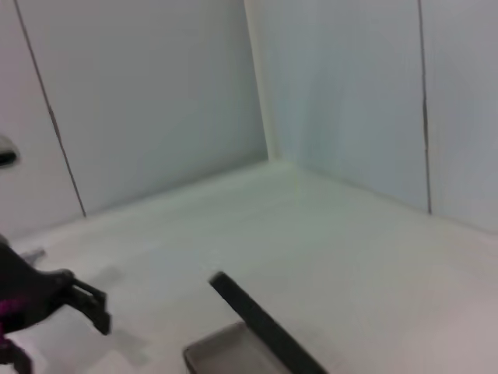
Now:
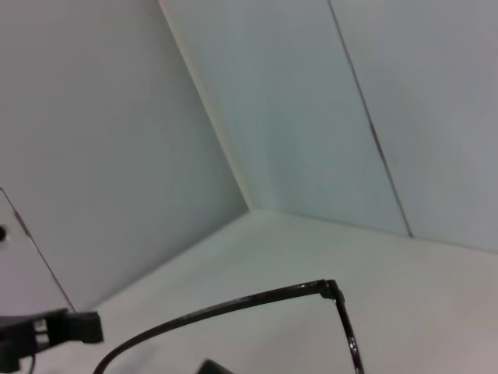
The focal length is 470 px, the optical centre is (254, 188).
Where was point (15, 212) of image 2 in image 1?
[48, 108]
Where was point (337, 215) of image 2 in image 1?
[359, 180]
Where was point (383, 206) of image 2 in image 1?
[410, 178]
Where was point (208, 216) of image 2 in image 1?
[230, 156]
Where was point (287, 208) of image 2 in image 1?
[308, 164]
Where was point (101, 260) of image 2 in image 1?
[121, 175]
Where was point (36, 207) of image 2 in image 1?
[69, 108]
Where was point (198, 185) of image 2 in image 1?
[226, 123]
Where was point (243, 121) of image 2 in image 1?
[285, 68]
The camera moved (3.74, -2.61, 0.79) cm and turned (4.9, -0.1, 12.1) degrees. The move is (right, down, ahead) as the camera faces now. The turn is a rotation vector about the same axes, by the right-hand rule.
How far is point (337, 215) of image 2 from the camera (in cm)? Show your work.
In image 1: (359, 180)
Lens distortion: small
Without the rotation = (359, 180) rotated by (-4.9, 0.1, -12.1) degrees = (360, 198)
Shift in x = 360 - 337 = 23 px
Pixels from centre = 360 - 254 = 106 px
Depth = (focal length * move right - pixels from centre * move ahead) / shift = (470 * 3.74 - 106 * 0.79) / 23 = (1757.8 - 83.74) / 23 = 1674.06 / 23 = 72.8 cm
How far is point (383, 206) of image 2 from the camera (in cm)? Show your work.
In image 1: (410, 178)
Lens distortion: small
Without the rotation = (410, 178) rotated by (-4.9, 0.1, -12.1) degrees = (409, 185)
Shift in x = 409 - 383 = 26 px
Pixels from centre = 409 - 254 = 155 px
Depth = (focal length * move right - pixels from centre * move ahead) / shift = (470 * 3.74 - 155 * 0.79) / 26 = (1757.8 - 122.45) / 26 = 1635.35 / 26 = 62.9 cm
